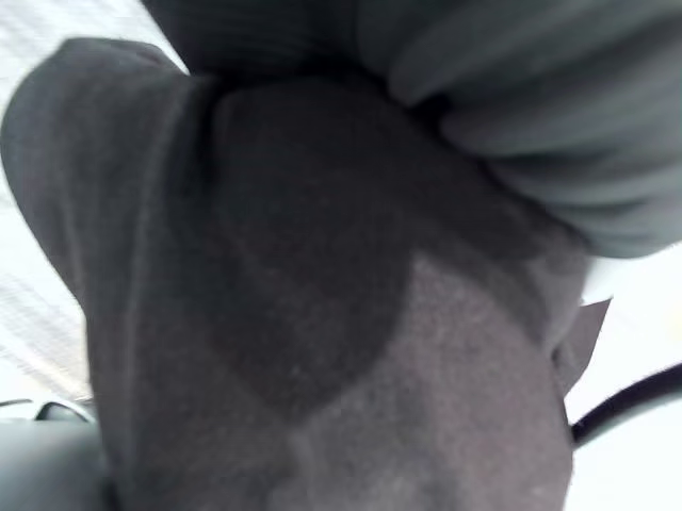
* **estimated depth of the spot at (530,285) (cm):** 6
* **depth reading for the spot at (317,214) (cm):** 7
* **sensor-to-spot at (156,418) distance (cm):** 7
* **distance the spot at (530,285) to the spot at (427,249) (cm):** 2
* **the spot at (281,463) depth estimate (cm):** 7
